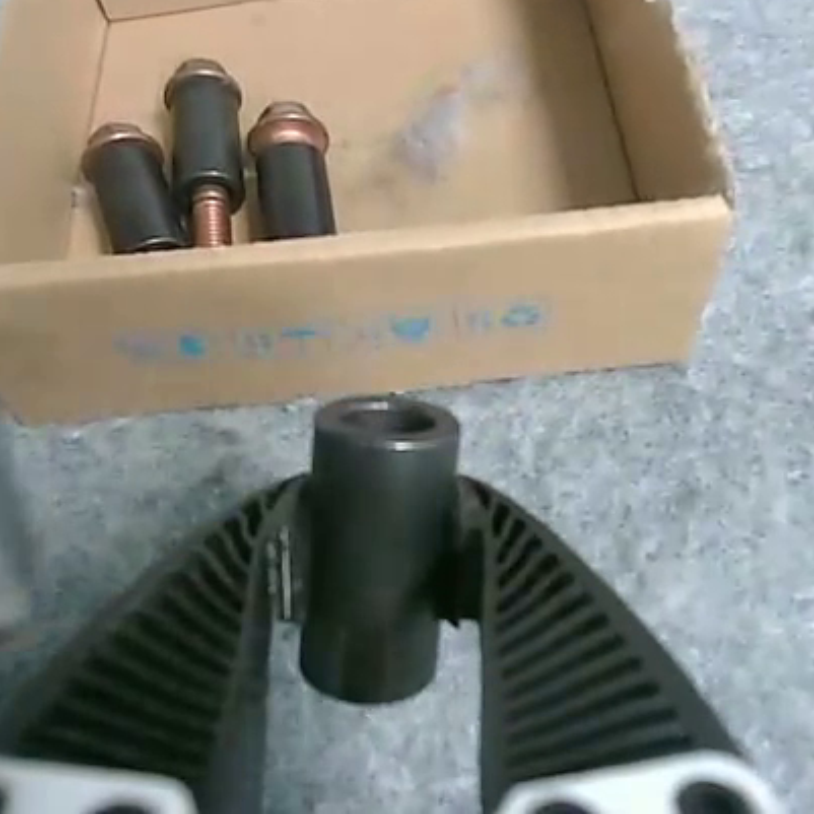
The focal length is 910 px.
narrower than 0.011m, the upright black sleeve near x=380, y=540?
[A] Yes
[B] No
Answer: B
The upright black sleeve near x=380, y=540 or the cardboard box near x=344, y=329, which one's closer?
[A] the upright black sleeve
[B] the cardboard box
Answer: A
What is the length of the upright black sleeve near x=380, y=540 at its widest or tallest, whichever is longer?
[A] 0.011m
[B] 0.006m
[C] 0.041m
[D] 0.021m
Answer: C
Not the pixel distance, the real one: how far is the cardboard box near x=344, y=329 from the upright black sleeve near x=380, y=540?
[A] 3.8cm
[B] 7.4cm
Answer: B
